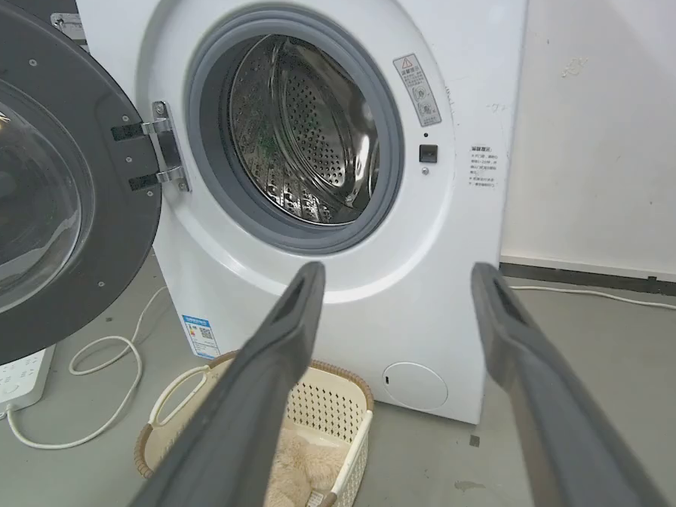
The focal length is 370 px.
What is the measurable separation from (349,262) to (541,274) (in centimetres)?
67.5

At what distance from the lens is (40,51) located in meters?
0.468

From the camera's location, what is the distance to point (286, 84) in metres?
0.747

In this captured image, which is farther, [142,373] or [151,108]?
[142,373]

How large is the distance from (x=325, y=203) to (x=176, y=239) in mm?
368

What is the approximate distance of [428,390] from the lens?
0.606 metres

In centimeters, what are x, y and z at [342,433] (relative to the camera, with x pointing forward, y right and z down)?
(62.7, 0.8, 30.2)

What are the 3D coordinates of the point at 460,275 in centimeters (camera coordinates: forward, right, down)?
(47.7, 16.3, 2.9)

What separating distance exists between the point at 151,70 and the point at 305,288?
1.955 feet

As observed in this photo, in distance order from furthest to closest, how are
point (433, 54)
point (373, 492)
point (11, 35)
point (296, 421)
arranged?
point (296, 421), point (373, 492), point (11, 35), point (433, 54)

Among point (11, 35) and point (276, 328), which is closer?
point (276, 328)

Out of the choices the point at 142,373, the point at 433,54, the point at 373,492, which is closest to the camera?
the point at 433,54

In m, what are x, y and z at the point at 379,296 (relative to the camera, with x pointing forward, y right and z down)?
(0.552, 0.063, 0.063)

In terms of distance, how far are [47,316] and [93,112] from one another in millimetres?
292

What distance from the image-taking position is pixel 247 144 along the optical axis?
69.5 centimetres

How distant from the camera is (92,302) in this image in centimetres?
59.7

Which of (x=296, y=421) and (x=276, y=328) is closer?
(x=276, y=328)

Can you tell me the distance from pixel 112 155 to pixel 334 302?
0.376m

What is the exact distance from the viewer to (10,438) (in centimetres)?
75.7

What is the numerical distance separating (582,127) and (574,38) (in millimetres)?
187

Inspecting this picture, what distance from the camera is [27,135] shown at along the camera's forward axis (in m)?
0.462

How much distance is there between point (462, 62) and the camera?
1.193 feet

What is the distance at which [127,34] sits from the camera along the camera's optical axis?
0.532 metres
